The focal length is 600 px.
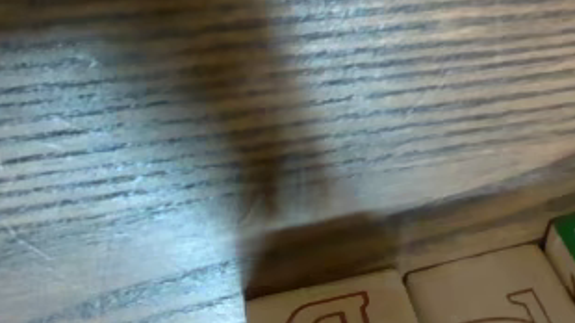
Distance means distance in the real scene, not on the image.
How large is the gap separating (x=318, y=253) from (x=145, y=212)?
0.107 feet

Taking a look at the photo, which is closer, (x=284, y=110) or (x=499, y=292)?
(x=284, y=110)

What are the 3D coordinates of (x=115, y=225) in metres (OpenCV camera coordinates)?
(-0.026, 0.010, 0.095)

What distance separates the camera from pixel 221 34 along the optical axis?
0.247ft

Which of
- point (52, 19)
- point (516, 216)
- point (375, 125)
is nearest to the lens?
point (52, 19)

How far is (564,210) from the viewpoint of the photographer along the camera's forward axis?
0.116m

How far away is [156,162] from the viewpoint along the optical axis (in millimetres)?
88

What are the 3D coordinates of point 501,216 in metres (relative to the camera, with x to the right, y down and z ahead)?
(0.041, 0.010, 0.113)

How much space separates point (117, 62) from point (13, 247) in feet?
0.124

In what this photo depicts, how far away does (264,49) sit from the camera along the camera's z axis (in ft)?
0.255

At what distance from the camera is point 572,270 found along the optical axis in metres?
0.111

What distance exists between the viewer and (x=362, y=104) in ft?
0.286

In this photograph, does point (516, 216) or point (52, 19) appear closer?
point (52, 19)

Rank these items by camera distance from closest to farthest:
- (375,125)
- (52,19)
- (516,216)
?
(52,19) → (375,125) → (516,216)

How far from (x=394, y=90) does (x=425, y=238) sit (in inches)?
1.48

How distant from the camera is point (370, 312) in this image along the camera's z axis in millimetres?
110

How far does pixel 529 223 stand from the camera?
11.6 cm

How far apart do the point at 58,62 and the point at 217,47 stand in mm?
19

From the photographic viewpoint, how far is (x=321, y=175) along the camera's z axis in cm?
9.6

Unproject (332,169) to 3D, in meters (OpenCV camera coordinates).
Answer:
(0.007, 0.001, 0.096)

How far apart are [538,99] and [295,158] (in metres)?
0.040

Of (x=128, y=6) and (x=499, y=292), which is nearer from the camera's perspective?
(x=128, y=6)
